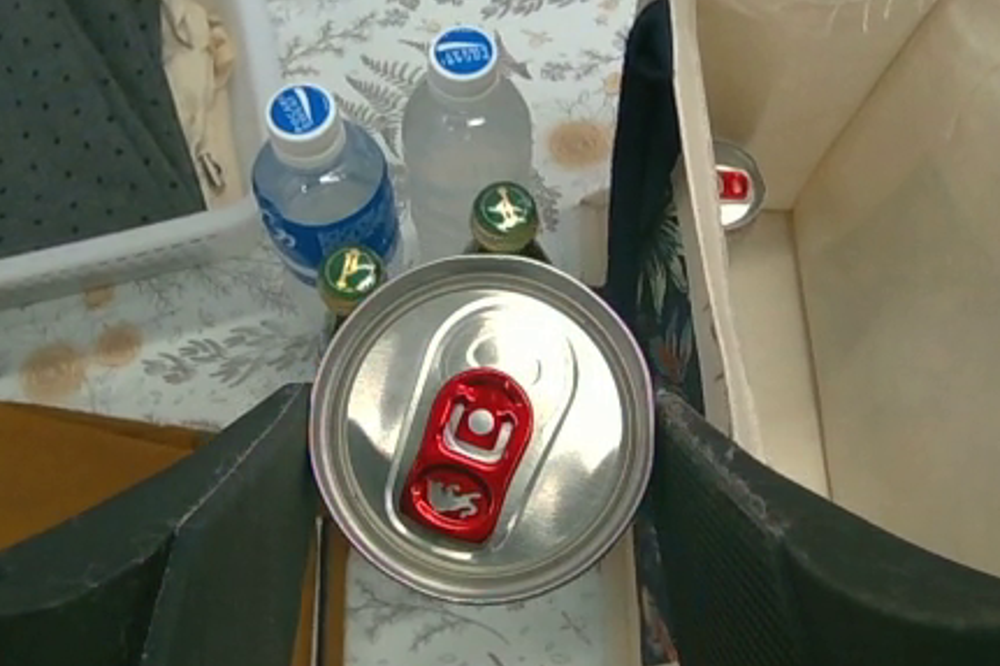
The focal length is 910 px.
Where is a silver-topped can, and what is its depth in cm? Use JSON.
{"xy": [483, 409], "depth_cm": 13.2}
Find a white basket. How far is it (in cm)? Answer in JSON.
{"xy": [209, 235], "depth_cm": 46.7}
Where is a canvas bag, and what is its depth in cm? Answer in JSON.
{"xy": [973, 326], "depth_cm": 41.8}
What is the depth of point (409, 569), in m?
0.131
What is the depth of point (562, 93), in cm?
62.4
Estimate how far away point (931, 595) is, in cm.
7.0
